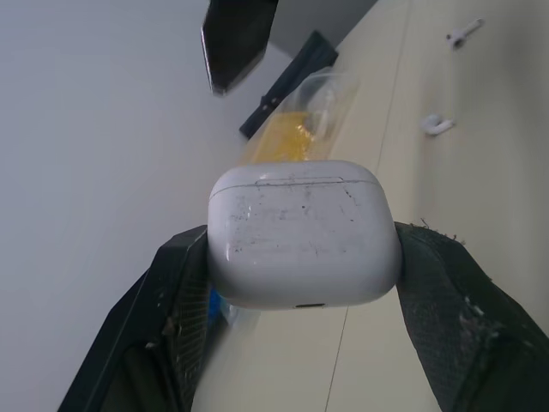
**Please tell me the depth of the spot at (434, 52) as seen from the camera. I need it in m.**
Close to 0.350 m.

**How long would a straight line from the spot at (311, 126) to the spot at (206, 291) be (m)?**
My estimate is 0.451 m.

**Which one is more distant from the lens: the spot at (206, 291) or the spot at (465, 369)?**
The spot at (206, 291) is further away.

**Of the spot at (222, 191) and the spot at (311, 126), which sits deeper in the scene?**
The spot at (311, 126) is the farther one.

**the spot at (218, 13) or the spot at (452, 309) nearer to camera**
The nearer one is the spot at (452, 309).

